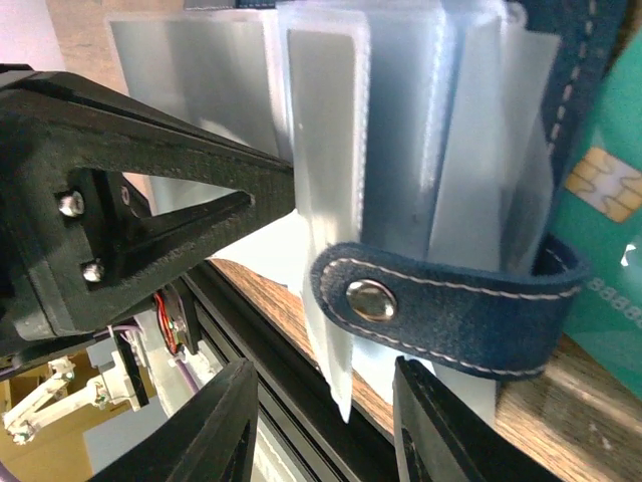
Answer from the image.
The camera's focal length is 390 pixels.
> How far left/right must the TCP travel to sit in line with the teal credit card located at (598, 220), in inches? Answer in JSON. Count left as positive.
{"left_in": -1.8}
